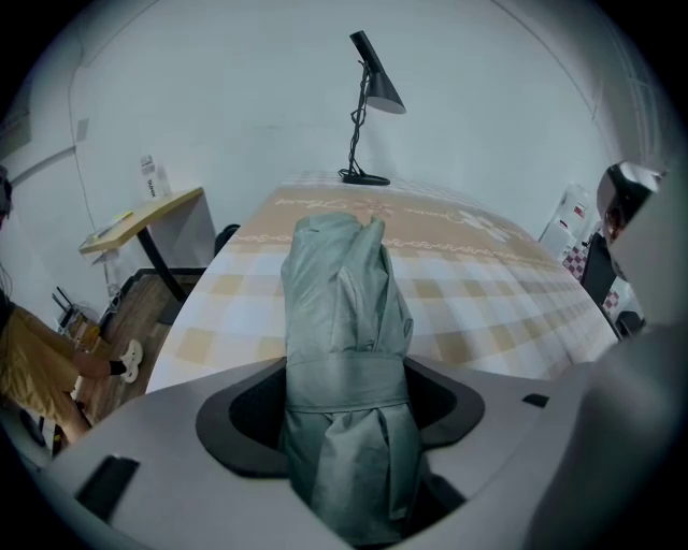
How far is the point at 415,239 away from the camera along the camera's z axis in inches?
10.05

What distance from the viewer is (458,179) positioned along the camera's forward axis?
2.507 feet

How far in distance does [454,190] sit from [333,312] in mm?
1030

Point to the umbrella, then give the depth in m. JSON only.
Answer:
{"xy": [345, 323], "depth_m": 0.090}

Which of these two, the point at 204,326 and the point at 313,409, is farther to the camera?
the point at 204,326

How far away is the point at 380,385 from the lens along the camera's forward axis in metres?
0.079

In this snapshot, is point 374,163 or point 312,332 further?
point 374,163

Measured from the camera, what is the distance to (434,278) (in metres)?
0.186

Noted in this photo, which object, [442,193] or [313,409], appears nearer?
[313,409]

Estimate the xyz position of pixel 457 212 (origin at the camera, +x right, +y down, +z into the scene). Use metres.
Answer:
(0.350, -0.199, 0.422)

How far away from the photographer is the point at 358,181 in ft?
1.677

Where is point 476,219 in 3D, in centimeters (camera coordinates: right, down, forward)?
(41.2, -17.7, 40.6)

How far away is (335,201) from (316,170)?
52.7cm

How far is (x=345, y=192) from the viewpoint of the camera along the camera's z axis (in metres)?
0.422

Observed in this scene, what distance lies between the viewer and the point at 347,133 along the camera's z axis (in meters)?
0.623

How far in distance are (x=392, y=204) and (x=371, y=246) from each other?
334 millimetres

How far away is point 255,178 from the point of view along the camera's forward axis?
0.727 metres

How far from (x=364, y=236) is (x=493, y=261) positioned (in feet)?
0.954
